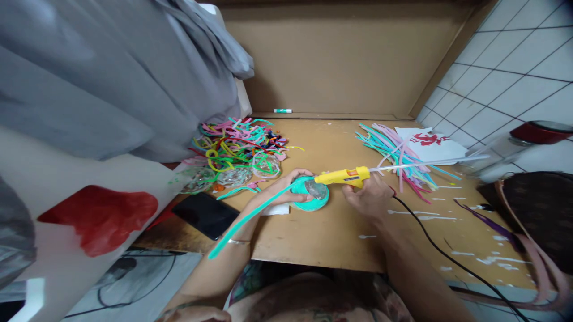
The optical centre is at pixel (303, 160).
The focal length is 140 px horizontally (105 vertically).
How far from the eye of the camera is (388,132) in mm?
558

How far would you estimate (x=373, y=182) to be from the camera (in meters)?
0.253

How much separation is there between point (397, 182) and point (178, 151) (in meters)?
0.614

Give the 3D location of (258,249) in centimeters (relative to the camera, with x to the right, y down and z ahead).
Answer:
(-9.3, 24.5, 29.1)

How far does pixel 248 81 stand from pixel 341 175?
79.7cm

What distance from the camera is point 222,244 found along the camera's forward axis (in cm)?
12.2

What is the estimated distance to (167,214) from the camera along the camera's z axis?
0.346 meters

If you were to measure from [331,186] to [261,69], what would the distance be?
0.805 meters

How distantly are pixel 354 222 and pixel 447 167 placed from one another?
1.286 feet

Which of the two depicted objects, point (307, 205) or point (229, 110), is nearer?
point (307, 205)

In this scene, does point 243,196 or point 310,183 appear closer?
point 310,183

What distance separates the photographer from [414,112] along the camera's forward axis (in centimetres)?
69.4

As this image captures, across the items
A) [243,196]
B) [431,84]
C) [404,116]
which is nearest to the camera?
[243,196]

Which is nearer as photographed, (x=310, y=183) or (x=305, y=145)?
(x=310, y=183)

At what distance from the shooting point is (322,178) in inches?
10.94

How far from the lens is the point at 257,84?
70.5cm

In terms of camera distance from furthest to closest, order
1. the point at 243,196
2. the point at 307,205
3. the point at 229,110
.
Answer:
1. the point at 229,110
2. the point at 243,196
3. the point at 307,205

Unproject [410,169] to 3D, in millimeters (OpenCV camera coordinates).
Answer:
(321, 34, 415)

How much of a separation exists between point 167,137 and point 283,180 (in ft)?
0.949

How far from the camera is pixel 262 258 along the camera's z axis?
281 millimetres

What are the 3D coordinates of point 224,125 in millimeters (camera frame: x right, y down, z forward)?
(-258, -158, 464)

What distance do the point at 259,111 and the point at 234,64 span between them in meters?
0.325

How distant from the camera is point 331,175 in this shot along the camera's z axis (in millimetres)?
269
